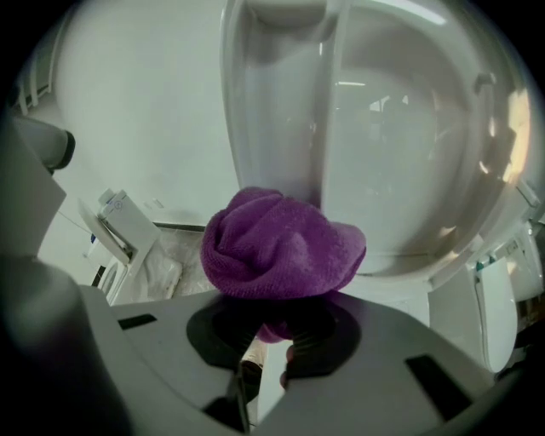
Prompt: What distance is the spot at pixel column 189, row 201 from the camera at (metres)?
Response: 0.790 metres

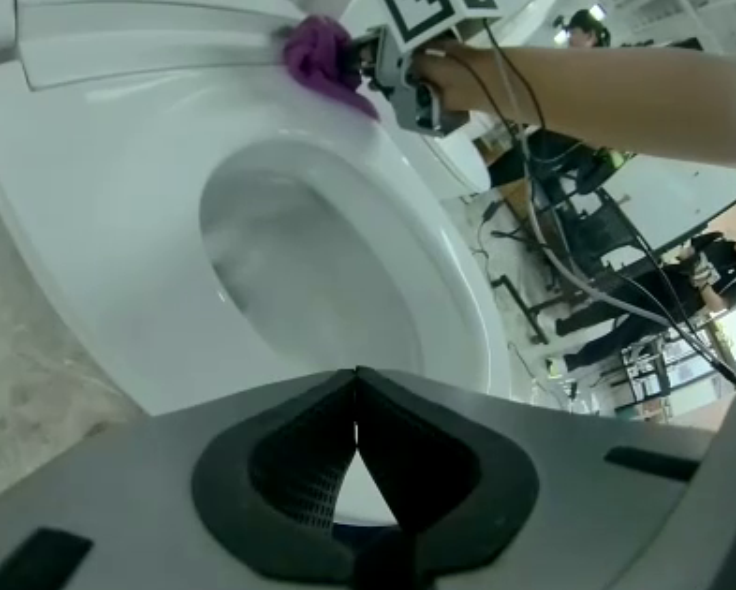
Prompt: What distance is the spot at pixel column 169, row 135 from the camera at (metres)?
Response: 0.138 metres

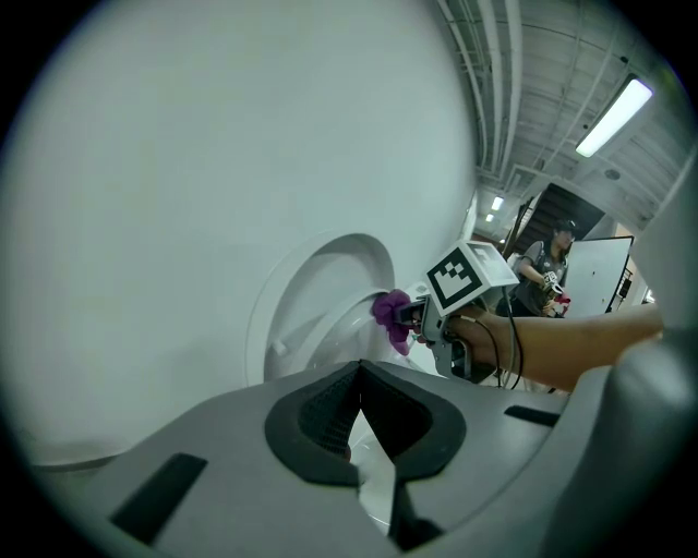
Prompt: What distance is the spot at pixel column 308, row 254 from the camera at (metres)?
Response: 0.197 metres

